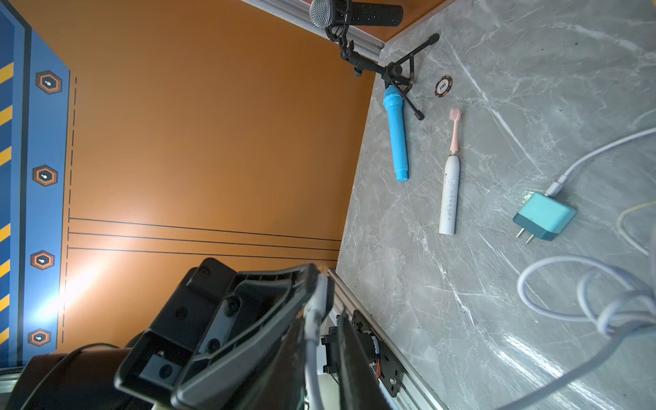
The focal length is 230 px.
How far does the white toothbrush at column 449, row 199 sit from the gripper fingertips? Round it.

0.40 meters

